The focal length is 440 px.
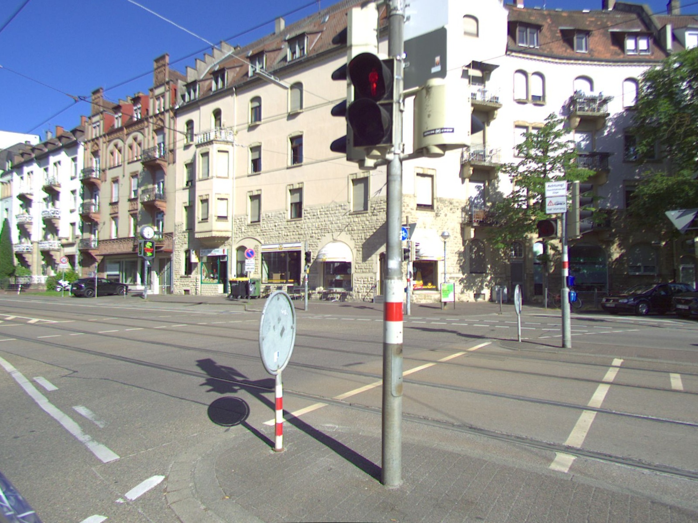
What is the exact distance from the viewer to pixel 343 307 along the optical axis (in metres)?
22.9

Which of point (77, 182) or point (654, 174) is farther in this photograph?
point (77, 182)

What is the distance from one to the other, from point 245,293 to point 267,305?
4425mm

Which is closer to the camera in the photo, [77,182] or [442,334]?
[442,334]

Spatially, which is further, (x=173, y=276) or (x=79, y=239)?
(x=79, y=239)

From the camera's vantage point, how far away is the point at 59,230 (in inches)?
1862

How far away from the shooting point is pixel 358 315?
63.1 feet

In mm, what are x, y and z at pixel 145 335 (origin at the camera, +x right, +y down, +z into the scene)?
(-5300, 1871, 11180)

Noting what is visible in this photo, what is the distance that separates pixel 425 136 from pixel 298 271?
26.5 metres

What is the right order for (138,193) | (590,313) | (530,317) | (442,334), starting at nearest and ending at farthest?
(442,334), (530,317), (590,313), (138,193)

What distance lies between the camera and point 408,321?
16.2 metres

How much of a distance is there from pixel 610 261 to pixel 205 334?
2614 centimetres

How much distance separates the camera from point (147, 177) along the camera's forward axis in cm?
3827

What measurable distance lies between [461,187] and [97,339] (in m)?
20.7

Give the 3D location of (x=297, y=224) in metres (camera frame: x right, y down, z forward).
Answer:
(-3.33, -2.36, 28.09)

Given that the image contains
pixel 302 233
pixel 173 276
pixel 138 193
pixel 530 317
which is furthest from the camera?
pixel 138 193

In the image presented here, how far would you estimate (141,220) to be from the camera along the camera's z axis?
127 feet

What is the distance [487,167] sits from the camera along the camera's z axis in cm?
2539

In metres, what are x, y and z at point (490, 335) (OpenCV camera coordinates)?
(3.69, 1.88, 11.45)

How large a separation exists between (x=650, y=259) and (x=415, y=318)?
1945 centimetres

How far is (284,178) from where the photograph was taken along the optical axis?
28.8 meters

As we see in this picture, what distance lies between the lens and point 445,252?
70.6 ft

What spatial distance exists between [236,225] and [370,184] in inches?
451
